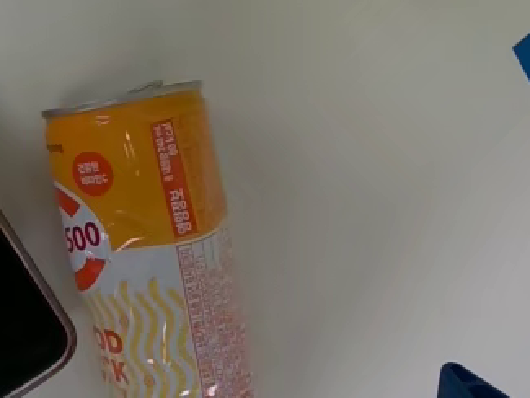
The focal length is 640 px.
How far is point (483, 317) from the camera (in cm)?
29.0
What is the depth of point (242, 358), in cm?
20.5
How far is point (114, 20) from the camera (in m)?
0.228
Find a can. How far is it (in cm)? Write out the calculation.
Position in the image: (141, 199)
Edges: (89, 310), (233, 280)
Size in pixels = √((233 - 89)² + (310 - 280)²) = 147 px
Actual size ≈ 4.6 cm
Depth = focal length · actual size / size in pixels = 640 · 4.6 / 147 = 20.0 cm
